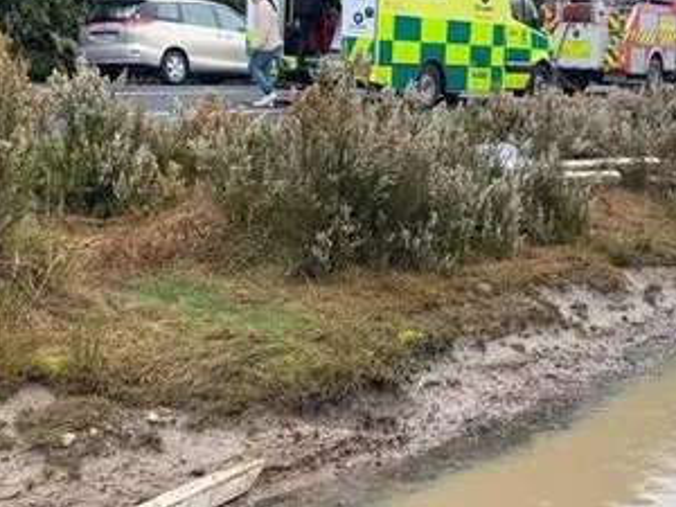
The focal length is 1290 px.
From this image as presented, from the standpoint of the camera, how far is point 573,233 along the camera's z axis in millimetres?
9314

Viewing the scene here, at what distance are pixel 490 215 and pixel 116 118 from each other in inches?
98.4

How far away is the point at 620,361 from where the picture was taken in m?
8.11

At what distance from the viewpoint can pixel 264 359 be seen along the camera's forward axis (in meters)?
6.11

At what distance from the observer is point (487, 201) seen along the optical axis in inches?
331

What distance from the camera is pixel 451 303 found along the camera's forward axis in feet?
24.7

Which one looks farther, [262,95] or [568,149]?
[262,95]

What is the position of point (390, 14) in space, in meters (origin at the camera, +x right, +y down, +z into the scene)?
(0.67, -3.04, 16.30)

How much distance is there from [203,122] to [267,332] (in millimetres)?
3204

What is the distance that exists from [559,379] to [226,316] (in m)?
2.18

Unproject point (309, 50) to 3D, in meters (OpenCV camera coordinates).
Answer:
(-0.37, -2.69, 17.07)

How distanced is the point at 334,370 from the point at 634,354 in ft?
9.24

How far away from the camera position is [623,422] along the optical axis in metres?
6.91

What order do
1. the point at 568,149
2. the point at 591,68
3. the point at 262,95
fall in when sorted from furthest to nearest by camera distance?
1. the point at 591,68
2. the point at 262,95
3. the point at 568,149

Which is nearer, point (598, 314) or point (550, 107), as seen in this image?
point (598, 314)

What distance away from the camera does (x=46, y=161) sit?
8022mm

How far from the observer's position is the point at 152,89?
781 inches

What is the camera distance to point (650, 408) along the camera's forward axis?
7175mm

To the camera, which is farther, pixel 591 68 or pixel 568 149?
pixel 591 68

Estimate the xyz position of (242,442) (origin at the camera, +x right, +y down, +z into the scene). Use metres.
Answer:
(-0.41, 0.81, 5.62)

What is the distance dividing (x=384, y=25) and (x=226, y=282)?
972 centimetres

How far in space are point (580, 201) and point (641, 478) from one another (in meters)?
3.71

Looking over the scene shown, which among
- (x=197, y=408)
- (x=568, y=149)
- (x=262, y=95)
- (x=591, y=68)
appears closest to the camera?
(x=197, y=408)
